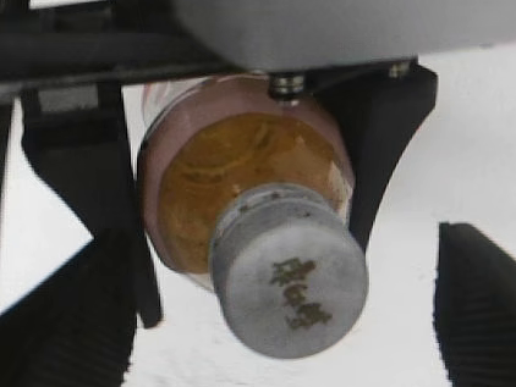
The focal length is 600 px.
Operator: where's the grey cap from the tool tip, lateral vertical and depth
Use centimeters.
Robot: 0.1 to the left / 0.7 up / 0.7 back
